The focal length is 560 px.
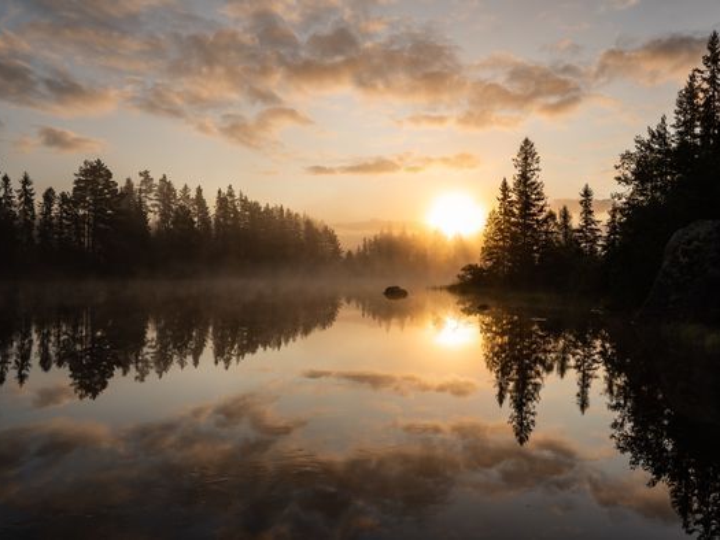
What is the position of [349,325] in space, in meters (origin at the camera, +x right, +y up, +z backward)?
(-0.65, -3.56, -36.17)

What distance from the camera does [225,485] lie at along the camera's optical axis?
891 cm

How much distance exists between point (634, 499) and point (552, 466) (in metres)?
1.77

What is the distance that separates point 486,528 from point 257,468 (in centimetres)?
409

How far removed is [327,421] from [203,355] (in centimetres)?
1052

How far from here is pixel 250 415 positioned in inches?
529

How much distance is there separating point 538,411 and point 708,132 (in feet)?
150

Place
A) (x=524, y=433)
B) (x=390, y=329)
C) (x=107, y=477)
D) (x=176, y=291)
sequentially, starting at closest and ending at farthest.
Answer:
(x=107, y=477), (x=524, y=433), (x=390, y=329), (x=176, y=291)

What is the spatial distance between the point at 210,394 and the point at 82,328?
18.2 m

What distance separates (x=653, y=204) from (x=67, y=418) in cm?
4024

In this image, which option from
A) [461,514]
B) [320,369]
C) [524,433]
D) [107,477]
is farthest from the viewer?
[320,369]

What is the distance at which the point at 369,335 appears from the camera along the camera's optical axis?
3128cm

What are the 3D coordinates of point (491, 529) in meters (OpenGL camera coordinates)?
(1.77, -3.49, -7.45)

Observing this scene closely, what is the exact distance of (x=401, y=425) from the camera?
12.8m

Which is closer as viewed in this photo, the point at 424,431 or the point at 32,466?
the point at 32,466

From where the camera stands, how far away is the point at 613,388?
54.6 feet

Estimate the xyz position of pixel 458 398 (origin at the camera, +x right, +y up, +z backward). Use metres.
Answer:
(2.81, -3.64, -15.79)

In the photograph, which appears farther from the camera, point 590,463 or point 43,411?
point 43,411

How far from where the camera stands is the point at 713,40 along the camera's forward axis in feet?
167

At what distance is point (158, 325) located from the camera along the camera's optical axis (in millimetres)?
32017

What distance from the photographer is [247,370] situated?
1932 cm

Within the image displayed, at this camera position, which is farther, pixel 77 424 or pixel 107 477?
pixel 77 424

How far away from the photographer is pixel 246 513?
786 cm
